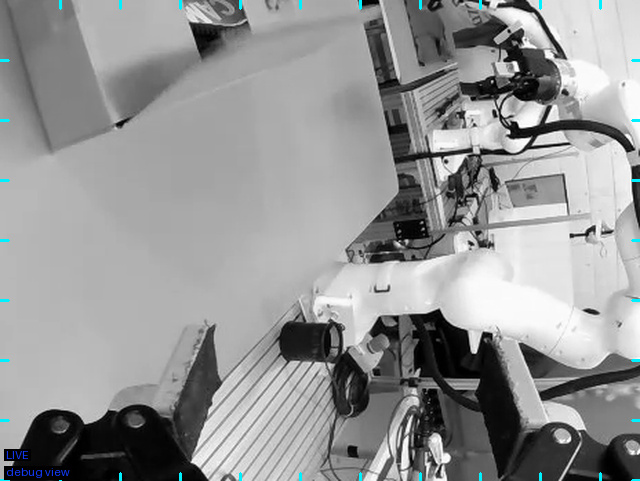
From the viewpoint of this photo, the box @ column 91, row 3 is 33.5 cm away.
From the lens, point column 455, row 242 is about 195.1 cm away.
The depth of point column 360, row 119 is 101.1 cm.
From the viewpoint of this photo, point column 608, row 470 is 8.8 cm away.
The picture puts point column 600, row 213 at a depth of 336.1 cm.
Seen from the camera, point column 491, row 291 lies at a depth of 86.8 cm.
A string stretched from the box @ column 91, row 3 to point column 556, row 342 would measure 85.4 cm.
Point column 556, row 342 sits 81.4 cm from the camera.
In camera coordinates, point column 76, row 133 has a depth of 38.3 cm.
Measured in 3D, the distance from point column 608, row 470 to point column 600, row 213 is 387.1 cm.
